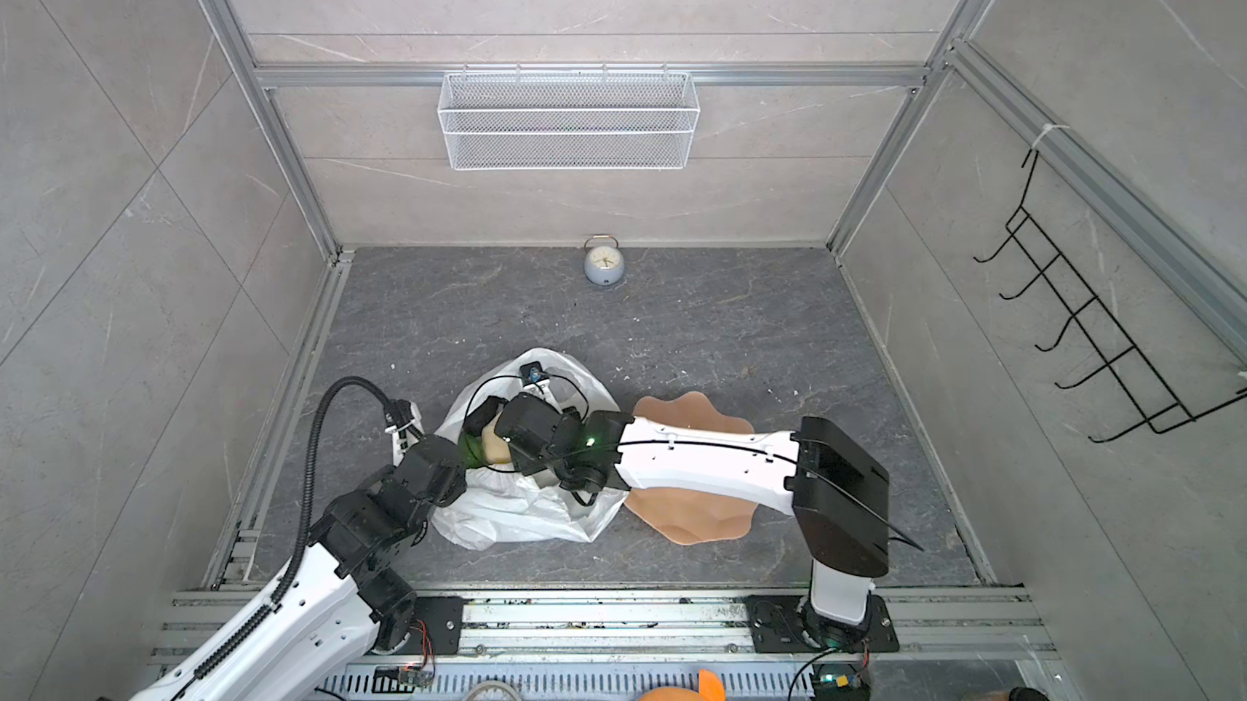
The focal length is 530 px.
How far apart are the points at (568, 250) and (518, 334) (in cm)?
25.5
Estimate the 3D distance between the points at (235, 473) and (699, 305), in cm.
92.5
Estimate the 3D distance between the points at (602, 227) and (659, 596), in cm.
74.9
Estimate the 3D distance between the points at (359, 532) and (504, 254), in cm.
76.1
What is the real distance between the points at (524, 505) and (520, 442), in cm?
13.7
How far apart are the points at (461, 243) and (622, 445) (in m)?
0.803
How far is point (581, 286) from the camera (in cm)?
115.6
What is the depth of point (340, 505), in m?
0.554
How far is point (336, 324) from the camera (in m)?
1.096
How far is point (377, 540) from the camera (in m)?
0.531
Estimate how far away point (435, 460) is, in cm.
58.4
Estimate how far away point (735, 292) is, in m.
1.148
